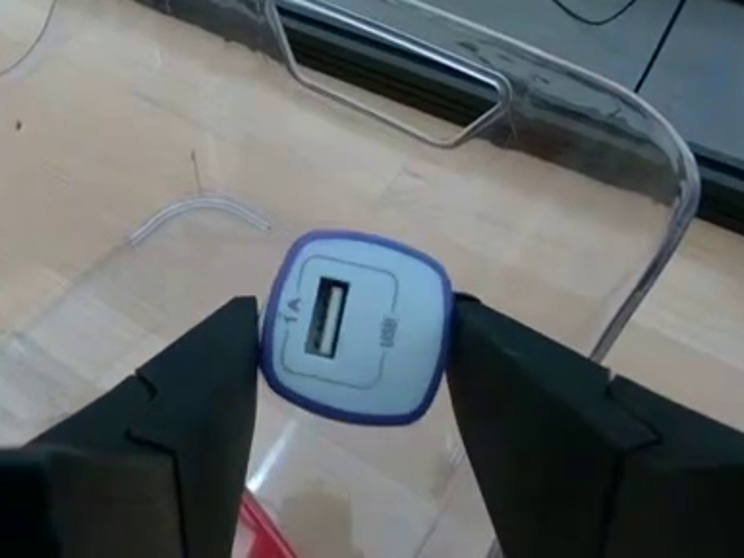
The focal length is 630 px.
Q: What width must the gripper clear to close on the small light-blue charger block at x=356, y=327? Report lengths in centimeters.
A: 2.9 centimeters
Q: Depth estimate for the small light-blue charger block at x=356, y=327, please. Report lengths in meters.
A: 0.097 meters
